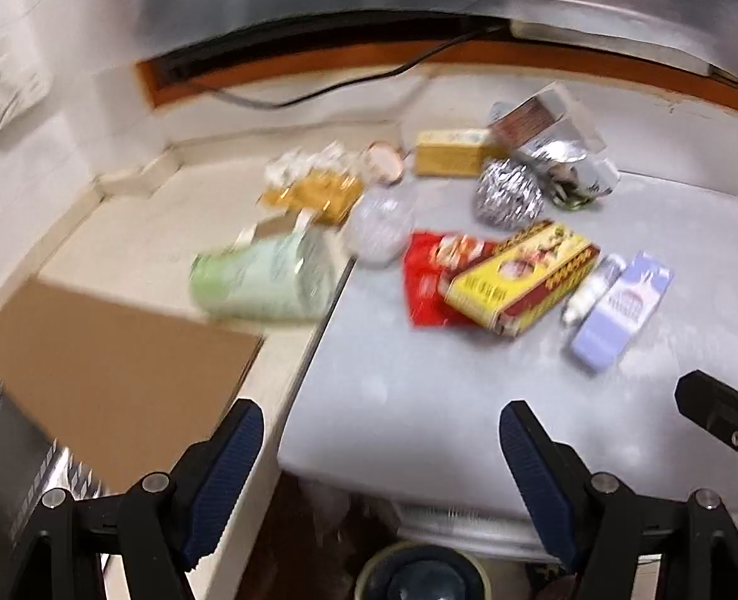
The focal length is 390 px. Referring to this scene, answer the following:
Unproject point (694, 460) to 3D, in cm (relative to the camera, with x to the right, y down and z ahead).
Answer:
(21.4, 10.9, 17.1)

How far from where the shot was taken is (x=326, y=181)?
1.301 feet

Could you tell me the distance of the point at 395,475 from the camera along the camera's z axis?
0.217 m

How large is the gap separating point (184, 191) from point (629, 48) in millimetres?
639

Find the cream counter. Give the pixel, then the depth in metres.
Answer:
(154, 242), 0.454 metres

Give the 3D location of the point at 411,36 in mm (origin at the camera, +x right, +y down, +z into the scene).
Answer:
(47, -313, 382)

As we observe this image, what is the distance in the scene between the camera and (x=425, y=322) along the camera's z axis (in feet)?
0.945

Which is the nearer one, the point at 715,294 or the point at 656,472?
the point at 656,472

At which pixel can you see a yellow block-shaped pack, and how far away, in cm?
[454,153], 39.6 cm

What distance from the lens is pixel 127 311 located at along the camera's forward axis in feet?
1.170

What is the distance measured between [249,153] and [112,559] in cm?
56.9

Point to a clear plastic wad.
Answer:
(381, 223)

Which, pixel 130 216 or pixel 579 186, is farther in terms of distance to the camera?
pixel 130 216

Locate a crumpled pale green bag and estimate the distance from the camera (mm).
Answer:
(267,280), 275 mm

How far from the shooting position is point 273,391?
10.54 inches

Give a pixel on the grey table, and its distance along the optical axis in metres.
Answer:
(709, 254), 0.277 metres

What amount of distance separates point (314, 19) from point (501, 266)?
37.7cm

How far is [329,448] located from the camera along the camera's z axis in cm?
23.7

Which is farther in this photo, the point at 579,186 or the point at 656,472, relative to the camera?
the point at 579,186

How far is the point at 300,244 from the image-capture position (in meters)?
0.277

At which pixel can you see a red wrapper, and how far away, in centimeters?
(425,280), 30.2 centimeters

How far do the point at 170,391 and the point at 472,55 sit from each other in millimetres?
457

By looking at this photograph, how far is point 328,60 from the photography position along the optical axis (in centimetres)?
42.0
